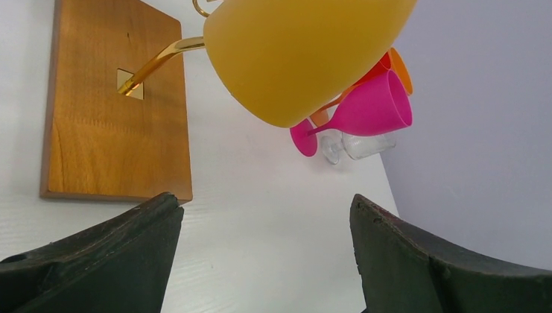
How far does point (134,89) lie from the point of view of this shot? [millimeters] 294 millimeters
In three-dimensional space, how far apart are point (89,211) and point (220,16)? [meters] 0.186 meters
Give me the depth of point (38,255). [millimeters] 76 millimeters
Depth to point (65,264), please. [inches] 2.7 inches
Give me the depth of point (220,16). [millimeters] 164 millimeters
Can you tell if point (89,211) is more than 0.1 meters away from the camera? Yes
